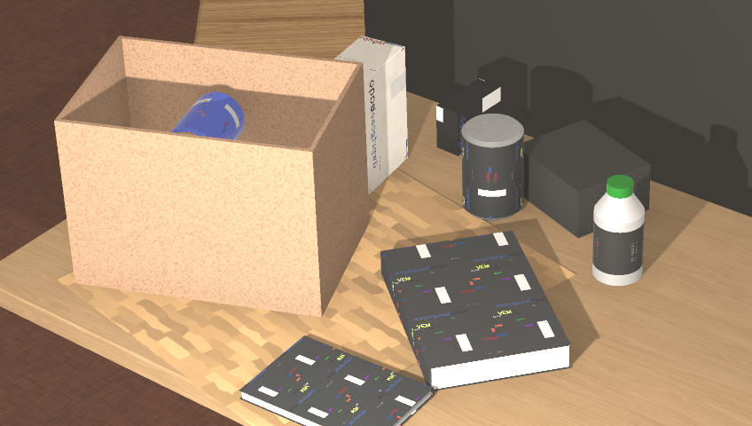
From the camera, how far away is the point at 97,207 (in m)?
2.536

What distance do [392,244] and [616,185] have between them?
0.293 metres

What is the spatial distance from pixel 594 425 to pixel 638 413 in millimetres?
51

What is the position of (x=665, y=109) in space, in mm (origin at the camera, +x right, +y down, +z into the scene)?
(368, -131, 2843)

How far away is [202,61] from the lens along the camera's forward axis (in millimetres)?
2627

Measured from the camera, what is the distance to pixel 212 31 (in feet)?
12.476

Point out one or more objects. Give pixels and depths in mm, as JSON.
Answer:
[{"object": "book", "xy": [473, 311], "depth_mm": 2480}, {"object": "bottle", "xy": [618, 233], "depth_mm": 2530}]

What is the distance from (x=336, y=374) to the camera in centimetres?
242.3

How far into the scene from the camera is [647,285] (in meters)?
2.569

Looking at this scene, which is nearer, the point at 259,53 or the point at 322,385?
the point at 322,385

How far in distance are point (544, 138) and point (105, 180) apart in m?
0.553

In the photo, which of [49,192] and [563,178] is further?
[49,192]

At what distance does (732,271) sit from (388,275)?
0.398m

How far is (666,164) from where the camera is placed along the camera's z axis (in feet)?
9.465

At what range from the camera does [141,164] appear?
248.5 cm

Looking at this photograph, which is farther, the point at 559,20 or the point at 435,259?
the point at 559,20

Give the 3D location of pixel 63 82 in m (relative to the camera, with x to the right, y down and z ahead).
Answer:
(-0.643, -0.269, 4.604)

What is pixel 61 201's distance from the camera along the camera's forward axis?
4.225 meters
